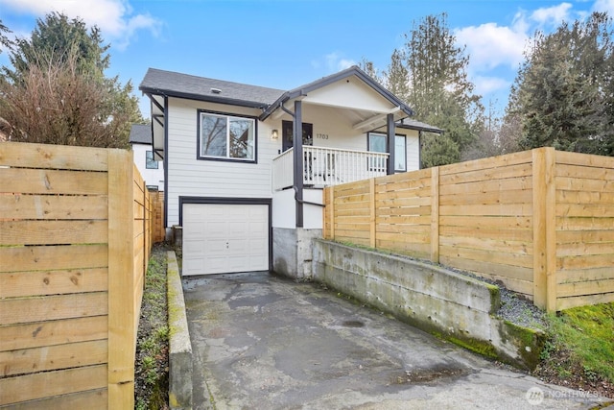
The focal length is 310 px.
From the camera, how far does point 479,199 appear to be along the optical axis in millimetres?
4211

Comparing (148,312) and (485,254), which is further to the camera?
(485,254)

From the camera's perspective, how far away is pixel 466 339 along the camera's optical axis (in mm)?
3865

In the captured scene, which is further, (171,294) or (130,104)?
(130,104)

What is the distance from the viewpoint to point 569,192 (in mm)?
3602

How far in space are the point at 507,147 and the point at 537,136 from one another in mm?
7700

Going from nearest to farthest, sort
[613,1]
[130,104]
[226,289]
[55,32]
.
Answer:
[226,289] < [613,1] < [55,32] < [130,104]

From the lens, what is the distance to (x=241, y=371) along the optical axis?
3383 mm

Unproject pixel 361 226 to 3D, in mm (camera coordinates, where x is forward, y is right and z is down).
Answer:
(6695, 1158, 451)

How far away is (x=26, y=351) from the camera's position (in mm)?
1810

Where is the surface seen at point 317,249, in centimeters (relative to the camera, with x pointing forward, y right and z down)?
(798, 26, 112)

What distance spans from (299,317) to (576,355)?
3.57 meters

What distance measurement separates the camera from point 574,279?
3.61m

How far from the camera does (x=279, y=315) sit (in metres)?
5.40

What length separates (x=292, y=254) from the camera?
839 cm

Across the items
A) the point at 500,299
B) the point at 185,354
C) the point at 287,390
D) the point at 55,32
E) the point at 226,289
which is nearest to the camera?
the point at 185,354

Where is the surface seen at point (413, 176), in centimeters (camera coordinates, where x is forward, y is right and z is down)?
(528, 180, -48)

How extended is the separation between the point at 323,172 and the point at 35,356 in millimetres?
7346

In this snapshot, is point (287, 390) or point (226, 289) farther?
point (226, 289)

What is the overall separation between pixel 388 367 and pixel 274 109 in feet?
23.4

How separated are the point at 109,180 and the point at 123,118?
18.3 ft

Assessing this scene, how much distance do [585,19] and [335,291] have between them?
2045cm

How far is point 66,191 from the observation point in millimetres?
1921
